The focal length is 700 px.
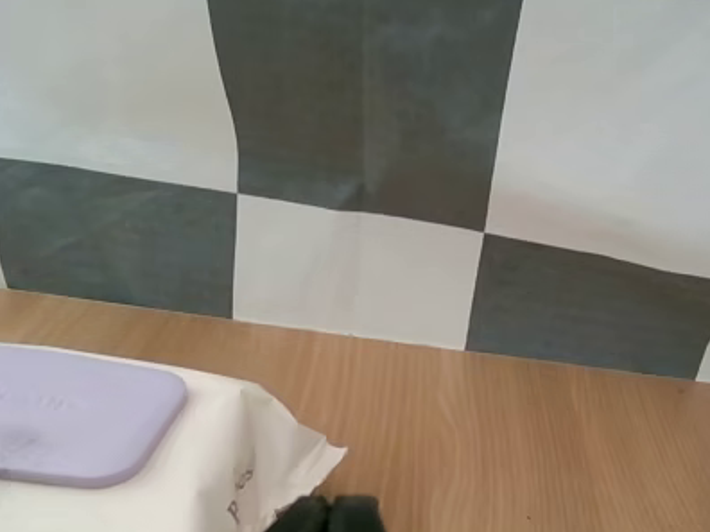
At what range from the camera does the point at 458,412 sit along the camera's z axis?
0.391m

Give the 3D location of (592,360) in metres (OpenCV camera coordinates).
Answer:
(0.158, 0.063, 0.448)

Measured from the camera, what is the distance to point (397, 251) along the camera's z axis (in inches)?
17.26

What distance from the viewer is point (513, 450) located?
36.3cm

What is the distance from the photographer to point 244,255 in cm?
45.7

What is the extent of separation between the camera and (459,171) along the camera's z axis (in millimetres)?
399

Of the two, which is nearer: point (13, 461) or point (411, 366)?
point (13, 461)

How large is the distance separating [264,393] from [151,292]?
0.696 ft

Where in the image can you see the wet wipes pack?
(54, 514)

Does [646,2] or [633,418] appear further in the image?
[633,418]

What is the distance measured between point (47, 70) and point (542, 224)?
30.3cm

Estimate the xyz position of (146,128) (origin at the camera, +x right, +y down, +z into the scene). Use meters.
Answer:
(-0.124, -0.082, 0.437)

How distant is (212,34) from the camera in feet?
1.262

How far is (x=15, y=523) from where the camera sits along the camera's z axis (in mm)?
210

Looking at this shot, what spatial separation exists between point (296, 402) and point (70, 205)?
202mm

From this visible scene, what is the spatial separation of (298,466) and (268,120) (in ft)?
0.679

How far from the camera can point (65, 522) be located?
21.1cm

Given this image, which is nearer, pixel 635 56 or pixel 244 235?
pixel 635 56
